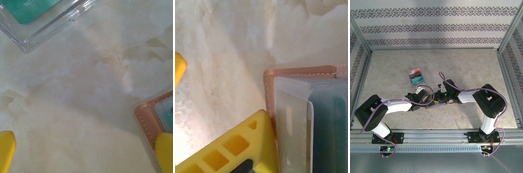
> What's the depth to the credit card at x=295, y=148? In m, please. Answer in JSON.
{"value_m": 0.101}
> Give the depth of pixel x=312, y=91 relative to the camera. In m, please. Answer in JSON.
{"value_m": 0.087}
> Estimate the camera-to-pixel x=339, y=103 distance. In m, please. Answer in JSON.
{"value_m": 0.083}
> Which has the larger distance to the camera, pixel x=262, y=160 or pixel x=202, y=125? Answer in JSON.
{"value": "pixel x=202, y=125"}
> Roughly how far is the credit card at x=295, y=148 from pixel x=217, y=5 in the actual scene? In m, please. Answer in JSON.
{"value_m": 0.133}
